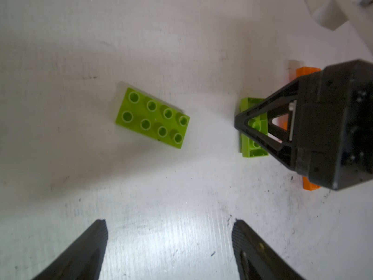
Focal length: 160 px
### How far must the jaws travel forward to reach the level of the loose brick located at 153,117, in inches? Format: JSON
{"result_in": 2.8}

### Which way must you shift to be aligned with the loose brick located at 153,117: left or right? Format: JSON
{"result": "left"}

